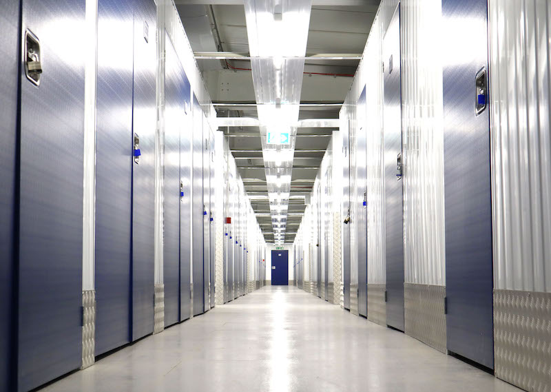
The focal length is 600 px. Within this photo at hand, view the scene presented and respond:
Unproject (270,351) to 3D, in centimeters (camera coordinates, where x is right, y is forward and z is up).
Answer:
(-4, 471, -122)

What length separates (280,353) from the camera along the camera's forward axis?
453 centimetres

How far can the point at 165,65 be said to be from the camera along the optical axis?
705 centimetres

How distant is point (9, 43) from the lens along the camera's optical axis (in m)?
2.79

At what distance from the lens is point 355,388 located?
10.1 feet

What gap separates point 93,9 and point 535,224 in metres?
3.22

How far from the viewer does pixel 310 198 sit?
2384 centimetres

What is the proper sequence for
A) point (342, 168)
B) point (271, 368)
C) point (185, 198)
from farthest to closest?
1. point (342, 168)
2. point (185, 198)
3. point (271, 368)

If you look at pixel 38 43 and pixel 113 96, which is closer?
pixel 38 43

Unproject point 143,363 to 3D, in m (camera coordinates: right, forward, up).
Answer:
(-0.89, 4.05, -1.13)

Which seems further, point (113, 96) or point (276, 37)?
point (276, 37)

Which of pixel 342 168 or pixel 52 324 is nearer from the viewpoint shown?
pixel 52 324

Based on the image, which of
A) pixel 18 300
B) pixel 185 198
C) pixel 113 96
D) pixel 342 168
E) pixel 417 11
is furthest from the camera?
pixel 342 168

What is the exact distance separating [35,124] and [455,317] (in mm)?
3140

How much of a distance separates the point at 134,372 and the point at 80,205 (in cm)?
111

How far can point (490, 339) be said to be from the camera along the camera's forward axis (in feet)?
11.9

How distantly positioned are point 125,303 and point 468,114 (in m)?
3.17

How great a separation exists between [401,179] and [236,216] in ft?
42.3

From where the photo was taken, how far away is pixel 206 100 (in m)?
11.1

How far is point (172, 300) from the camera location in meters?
7.47

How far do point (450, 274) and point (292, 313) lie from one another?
20.0 feet

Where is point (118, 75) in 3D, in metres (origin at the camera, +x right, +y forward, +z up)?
(-1.28, 4.87, 0.98)

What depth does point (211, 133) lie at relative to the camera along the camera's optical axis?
11.8 m
